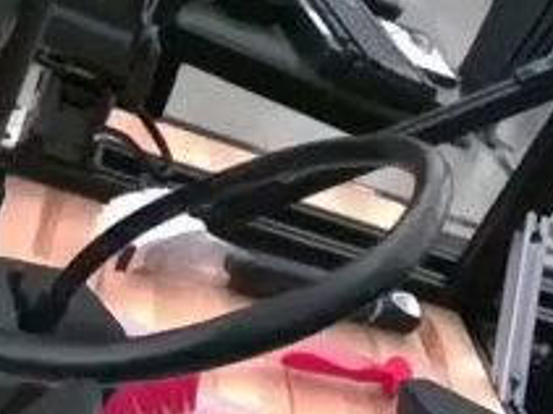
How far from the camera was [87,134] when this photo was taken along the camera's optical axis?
63.4cm

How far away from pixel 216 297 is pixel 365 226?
20.6cm

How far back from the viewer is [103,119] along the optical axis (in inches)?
25.01

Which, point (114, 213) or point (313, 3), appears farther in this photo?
point (313, 3)

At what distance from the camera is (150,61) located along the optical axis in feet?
2.06

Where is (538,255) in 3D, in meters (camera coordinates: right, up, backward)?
(0.203, -0.040, -0.696)

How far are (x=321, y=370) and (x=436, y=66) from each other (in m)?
0.60

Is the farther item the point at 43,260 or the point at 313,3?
the point at 313,3

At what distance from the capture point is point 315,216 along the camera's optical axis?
729mm

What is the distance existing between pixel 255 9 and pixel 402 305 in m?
0.46

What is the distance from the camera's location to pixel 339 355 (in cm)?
57.6

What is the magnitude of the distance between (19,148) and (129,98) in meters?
0.09

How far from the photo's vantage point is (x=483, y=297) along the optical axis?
2.379 ft

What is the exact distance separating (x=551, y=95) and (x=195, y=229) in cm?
28.0

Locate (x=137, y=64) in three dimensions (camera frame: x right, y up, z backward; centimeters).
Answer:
(-10.1, 10.2, -61.1)

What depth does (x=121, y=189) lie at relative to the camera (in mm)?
647

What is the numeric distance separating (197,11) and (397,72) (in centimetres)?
22.4

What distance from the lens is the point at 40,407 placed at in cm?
9.2

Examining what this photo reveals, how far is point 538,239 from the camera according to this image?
70.3 centimetres

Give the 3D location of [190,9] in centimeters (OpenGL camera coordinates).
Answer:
(-9.7, 21.3, -93.1)
